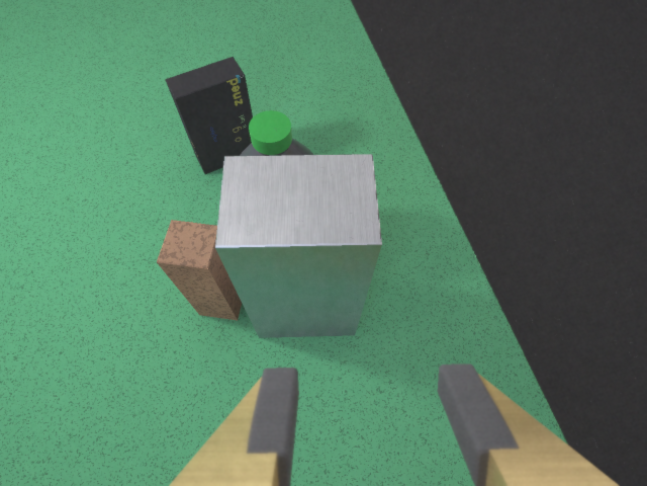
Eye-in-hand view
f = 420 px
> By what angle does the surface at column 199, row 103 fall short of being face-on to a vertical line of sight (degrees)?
approximately 90°
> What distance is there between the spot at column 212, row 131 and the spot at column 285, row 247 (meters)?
approximately 0.252 metres
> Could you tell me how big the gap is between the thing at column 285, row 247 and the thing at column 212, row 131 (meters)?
approximately 0.145 metres
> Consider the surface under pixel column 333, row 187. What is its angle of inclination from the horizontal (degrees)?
approximately 0°
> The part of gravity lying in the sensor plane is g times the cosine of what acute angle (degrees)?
approximately 62°
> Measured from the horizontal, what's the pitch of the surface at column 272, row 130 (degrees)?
approximately 0°
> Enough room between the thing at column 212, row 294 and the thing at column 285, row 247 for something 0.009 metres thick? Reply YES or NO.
YES
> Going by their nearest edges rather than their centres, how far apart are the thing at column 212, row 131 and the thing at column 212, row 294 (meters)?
approximately 0.133 metres
